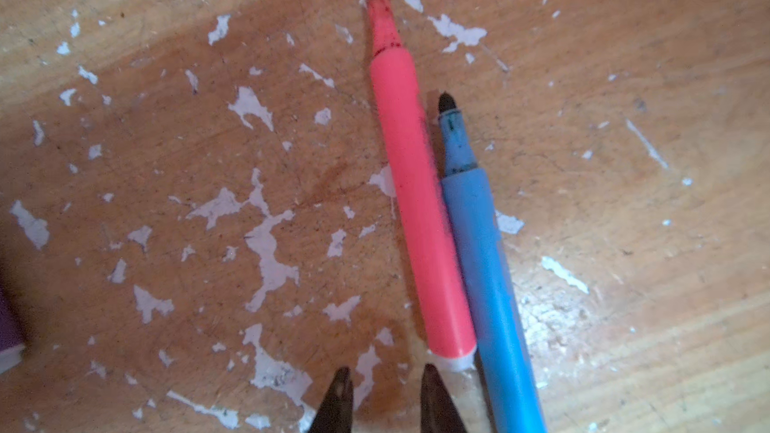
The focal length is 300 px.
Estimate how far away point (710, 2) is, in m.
0.10
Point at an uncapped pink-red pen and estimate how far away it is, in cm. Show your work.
Location: (417, 196)
Opposite edges: (392, 180), (436, 170)
Apparent size = √((436 - 392)² + (180 - 170)²) = 45 px
Actual size ≈ 1.5 cm
Distance from the camera = focal length · actual size / apparent size = 300 · 1.5 / 45 = 10.0 cm
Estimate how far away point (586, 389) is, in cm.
10.6
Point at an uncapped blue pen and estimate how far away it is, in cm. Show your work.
Location: (490, 301)
Opposite edges: (467, 297), (512, 286)
Apparent size = √((512 - 467)² + (297 - 286)²) = 46 px
Actual size ≈ 1.4 cm
Distance from the camera = focal length · actual size / apparent size = 300 · 1.4 / 46 = 9.1 cm
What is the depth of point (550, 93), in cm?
10.6
